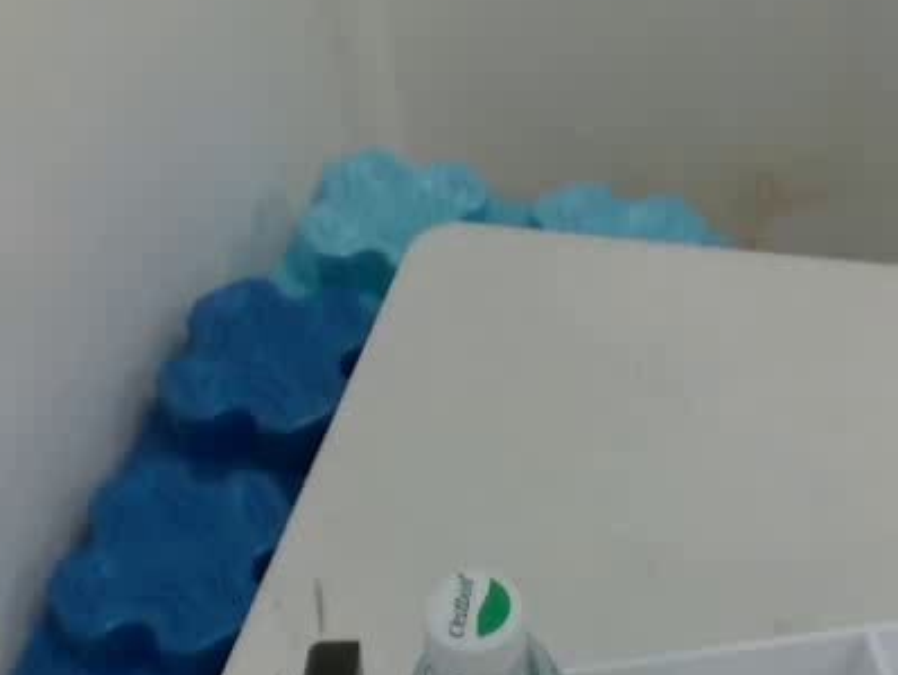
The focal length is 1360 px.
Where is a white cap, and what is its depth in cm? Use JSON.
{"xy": [472, 608], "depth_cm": 42.0}
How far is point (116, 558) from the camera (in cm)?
71.5
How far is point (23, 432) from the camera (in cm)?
71.6
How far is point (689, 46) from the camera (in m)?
1.04
